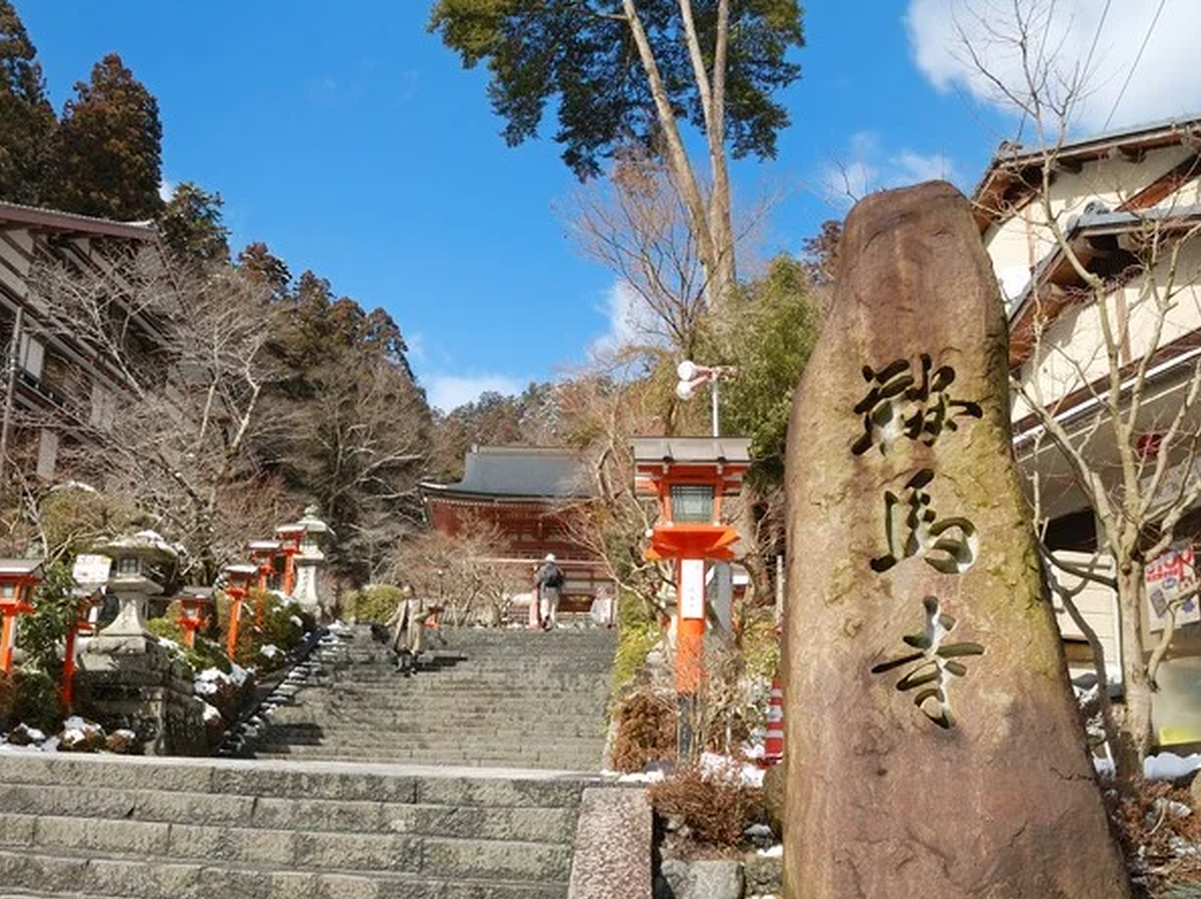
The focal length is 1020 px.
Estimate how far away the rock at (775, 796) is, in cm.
495.3
